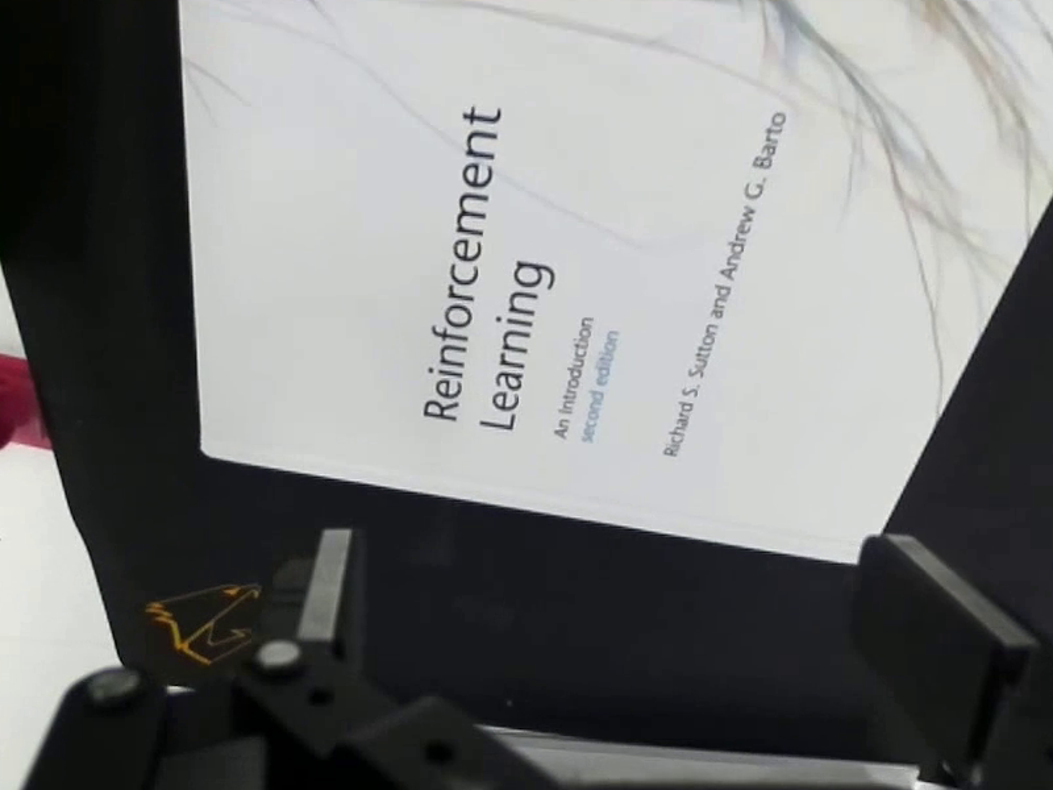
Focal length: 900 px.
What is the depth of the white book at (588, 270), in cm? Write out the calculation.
Actual span ≈ 23.8 cm
Edges: (194, 270), (1011, 270)
Span in pixels = 1011 - 194 = 817 px
Depth = focal length * actual span / span in pixels = 900 * 23.8 / 817 = 26.2 cm
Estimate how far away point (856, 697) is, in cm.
39.9
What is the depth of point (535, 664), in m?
0.415
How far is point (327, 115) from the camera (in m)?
0.253
